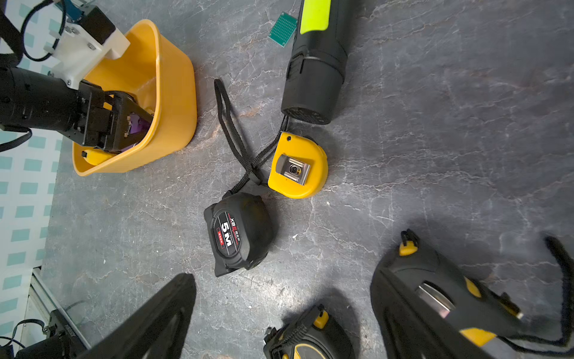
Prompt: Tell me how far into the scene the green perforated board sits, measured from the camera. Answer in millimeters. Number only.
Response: 236

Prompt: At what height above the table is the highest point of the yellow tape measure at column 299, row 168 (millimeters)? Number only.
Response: 27

